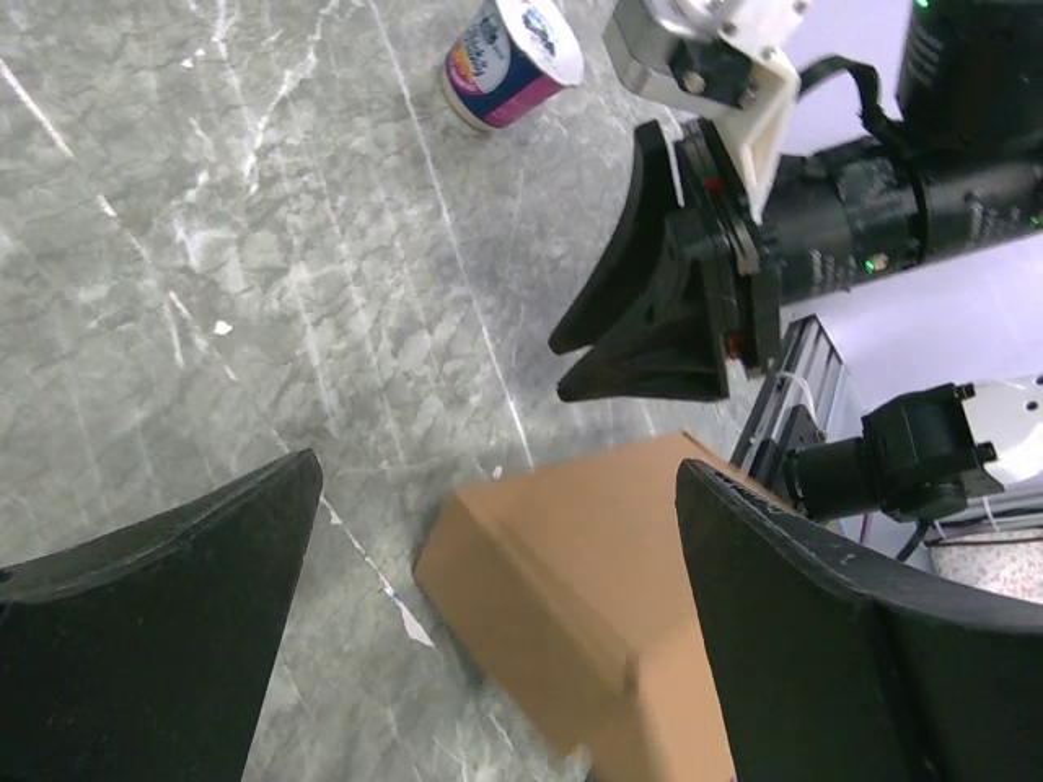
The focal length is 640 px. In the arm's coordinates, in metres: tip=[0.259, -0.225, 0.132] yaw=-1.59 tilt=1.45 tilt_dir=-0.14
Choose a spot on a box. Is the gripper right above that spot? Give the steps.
Box: pixel (556, 574)
Where the gripper would land: (276, 566)
Error right in the picture ≈ 0.071 m
Error up in the picture ≈ -0.003 m
Picture right, in the arm's axes = (cos(yaw), sin(yaw)) = (cos(-1.59), sin(-1.59)) = (-0.019, -1.000)
Picture up, in the arm's axes = (-sin(yaw), cos(yaw)) = (1.000, -0.019)
Move = error right × picture right + error up × picture up = 0.071 × (-0.019, -1.000) + (-0.003) × (1.000, -0.019) = (-0.004, -0.071) m
Goal = tip + move = (0.259, -0.225) + (-0.004, -0.071) = (0.255, -0.296) m
Length of the move = √((-0.004)² + (-0.071)²) = 0.071 m
Lined up (within 0.02 m)? 0.071 ≥ 0.02, so no
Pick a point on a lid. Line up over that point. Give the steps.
Lid: pixel (538, 25)
Where the gripper would land: (276, 566)
Error right in the picture ≈ 0.060 m
Error up in the picture ≈ 0.311 m
Picture right, in the arm's axes = (cos(yaw), sin(yaw)) = (cos(-1.59), sin(-1.59)) = (-0.019, -1.000)
Picture up, in the arm's axes = (-sin(yaw), cos(yaw)) = (1.000, -0.019)
Move = error right × picture right + error up × picture up = 0.060 × (-0.019, -1.000) + 0.311 × (1.000, -0.019) = (0.310, -0.066) m
Goal = tip + move = (0.259, -0.225) + (0.310, -0.066) = (0.569, -0.291) m
Length of the move = √(0.310² + (-0.066)²) = 0.317 m
Lined up before moving (within 0.02 m)? 0.317 ≥ 0.02, so no
